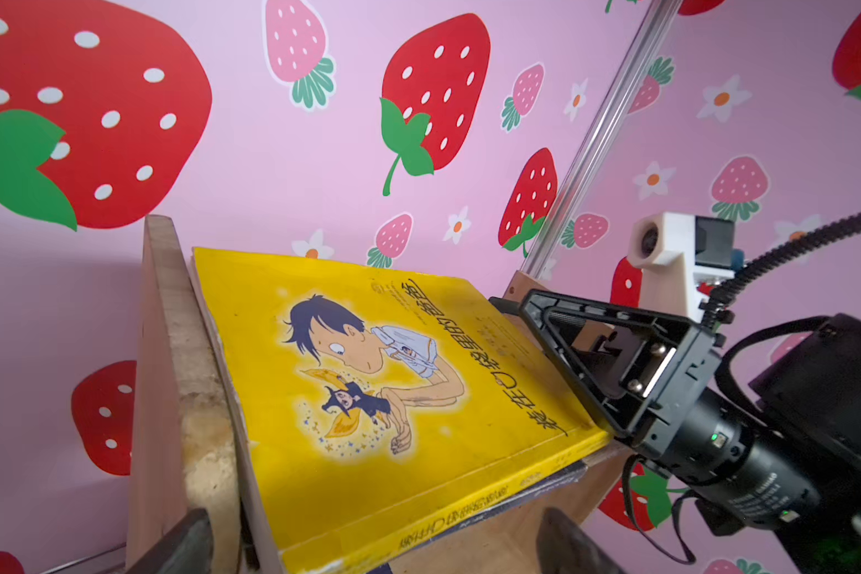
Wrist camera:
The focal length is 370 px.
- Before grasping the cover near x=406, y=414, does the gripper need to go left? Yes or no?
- No
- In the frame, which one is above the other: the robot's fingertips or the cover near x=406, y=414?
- The cover near x=406, y=414
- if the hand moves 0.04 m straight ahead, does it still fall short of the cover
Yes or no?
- Yes
